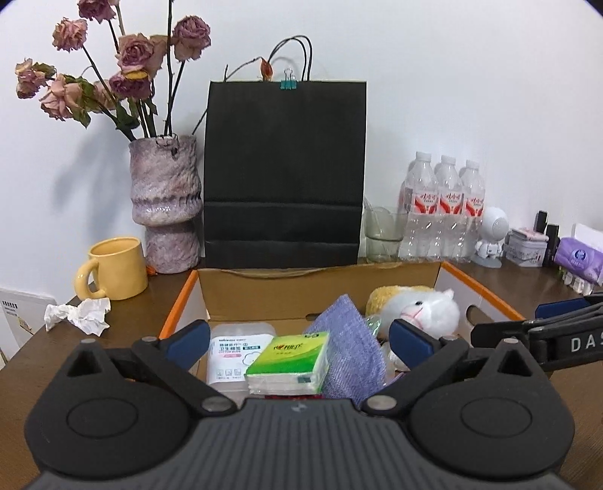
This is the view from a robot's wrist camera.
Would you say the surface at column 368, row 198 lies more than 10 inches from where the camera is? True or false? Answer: True
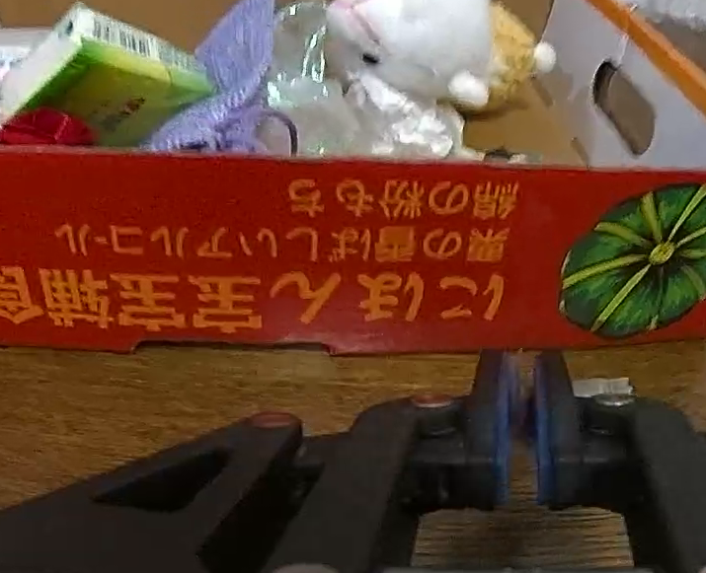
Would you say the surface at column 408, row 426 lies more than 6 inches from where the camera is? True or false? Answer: False
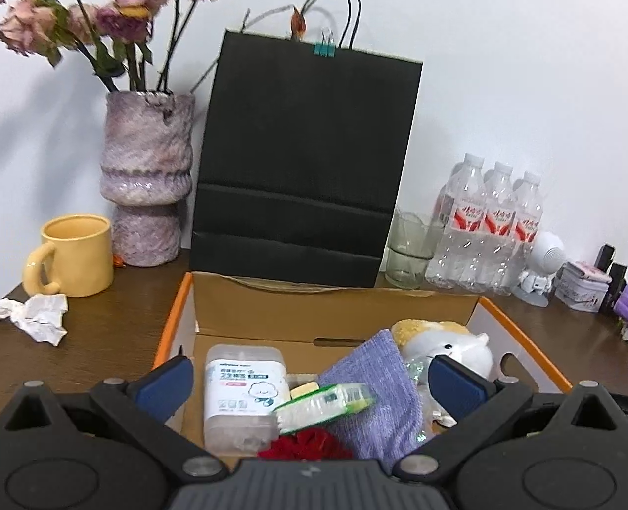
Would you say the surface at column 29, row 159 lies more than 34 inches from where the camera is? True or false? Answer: False
